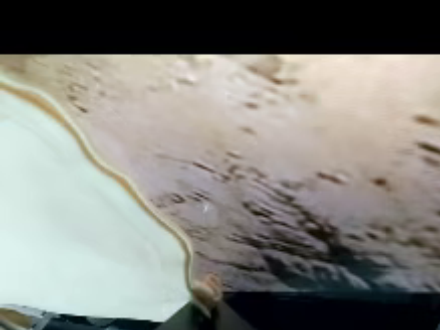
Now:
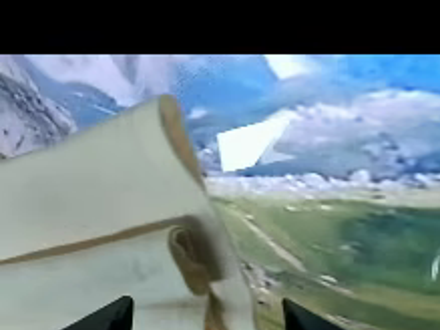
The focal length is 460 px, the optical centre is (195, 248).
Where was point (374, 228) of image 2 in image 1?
out of view
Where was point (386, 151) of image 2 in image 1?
out of view
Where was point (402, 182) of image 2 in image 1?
out of view
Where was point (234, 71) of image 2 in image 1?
out of view
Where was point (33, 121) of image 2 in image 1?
out of view
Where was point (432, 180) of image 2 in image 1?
out of view
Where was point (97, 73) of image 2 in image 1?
out of view
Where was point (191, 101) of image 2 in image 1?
out of view
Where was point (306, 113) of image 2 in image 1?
out of view
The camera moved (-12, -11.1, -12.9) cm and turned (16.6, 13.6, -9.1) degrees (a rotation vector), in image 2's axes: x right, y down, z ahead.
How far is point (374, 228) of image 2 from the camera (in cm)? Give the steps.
In image 1: out of view, so can't triangulate
Estimated depth: about 19.7 cm
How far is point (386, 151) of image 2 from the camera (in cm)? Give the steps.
In image 1: out of view, so can't triangulate
Estimated depth: about 18.3 cm
